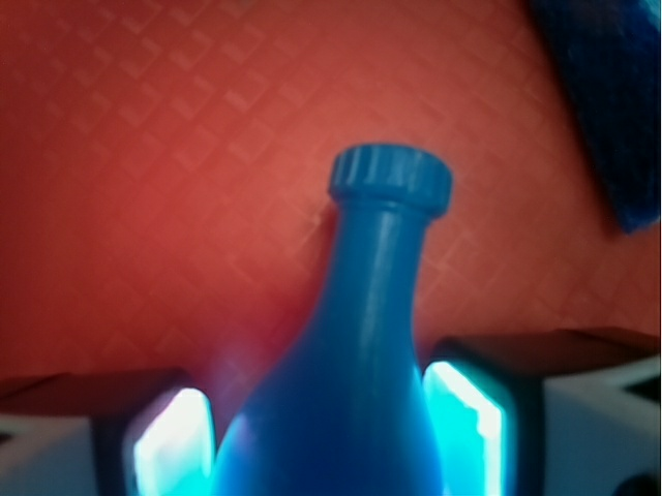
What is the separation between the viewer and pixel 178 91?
7.4 centimetres

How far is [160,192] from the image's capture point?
0.240ft

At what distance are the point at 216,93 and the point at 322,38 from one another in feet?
0.088

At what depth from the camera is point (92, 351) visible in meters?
0.071

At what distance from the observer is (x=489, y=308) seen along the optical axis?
7.2cm

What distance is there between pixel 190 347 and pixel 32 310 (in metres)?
0.038

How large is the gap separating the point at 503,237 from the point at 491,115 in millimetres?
27

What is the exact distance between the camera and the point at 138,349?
0.071 metres

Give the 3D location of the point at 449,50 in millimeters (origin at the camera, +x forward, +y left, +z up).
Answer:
(74, -31, 46)

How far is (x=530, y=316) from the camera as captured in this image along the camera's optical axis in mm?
71

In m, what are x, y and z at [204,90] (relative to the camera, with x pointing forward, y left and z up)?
(0.074, 0.024, 0.036)

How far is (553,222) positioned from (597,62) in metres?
0.035

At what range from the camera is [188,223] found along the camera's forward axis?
7.3 centimetres

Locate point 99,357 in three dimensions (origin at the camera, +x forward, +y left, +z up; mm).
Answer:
(71, 46, -22)

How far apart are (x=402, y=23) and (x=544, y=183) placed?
0.048 m

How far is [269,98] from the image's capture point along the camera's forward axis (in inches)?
2.92

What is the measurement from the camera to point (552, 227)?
0.073 m
